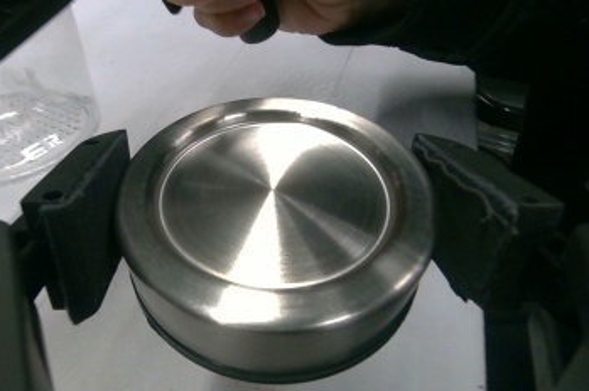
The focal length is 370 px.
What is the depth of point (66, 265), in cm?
7.4
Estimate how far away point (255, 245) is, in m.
0.08
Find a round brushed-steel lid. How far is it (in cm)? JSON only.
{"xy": [274, 206], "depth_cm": 9.0}
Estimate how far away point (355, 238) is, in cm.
8.2
